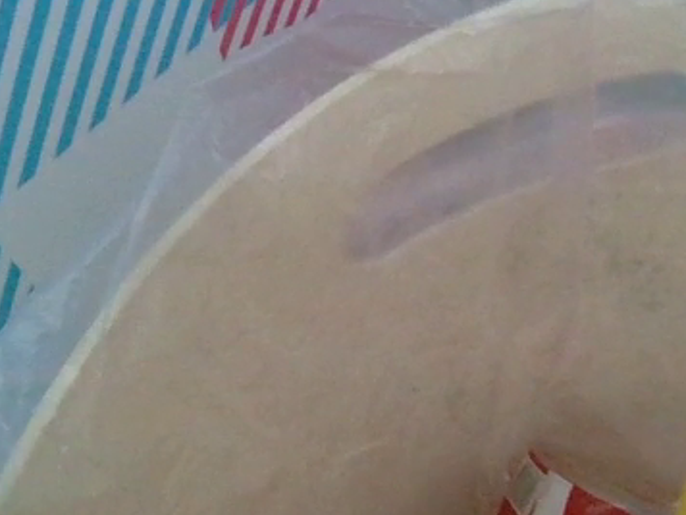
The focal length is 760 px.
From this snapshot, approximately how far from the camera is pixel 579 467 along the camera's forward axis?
0.265m

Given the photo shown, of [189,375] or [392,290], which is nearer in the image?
[189,375]

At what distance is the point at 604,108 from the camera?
165mm

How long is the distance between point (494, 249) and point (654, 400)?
9.6cm

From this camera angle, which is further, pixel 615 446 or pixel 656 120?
pixel 615 446

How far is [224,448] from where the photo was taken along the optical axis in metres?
0.149

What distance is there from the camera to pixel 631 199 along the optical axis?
0.192 m

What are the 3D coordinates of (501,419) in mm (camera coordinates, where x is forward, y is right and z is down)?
(248, 51, 52)

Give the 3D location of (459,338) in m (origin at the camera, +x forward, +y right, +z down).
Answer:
(0.210, 0.032, 0.022)

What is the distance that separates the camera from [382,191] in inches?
5.96

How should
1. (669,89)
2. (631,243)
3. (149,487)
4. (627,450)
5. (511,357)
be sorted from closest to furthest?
(149,487) → (669,89) → (631,243) → (511,357) → (627,450)

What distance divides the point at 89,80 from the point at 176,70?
0.030 m

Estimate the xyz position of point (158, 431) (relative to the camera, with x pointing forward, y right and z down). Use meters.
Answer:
(0.129, -0.031, 0.029)

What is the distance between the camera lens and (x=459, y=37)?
0.135 metres

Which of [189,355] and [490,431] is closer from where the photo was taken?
[189,355]

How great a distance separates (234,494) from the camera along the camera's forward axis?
0.158 metres

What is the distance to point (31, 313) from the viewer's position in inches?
8.60

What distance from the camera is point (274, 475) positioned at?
0.172 meters

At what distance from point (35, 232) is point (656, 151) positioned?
0.540 ft

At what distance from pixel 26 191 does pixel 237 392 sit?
9.4cm

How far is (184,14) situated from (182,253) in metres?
0.115

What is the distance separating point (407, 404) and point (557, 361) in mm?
58

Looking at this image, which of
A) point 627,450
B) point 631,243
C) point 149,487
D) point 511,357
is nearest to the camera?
point 149,487
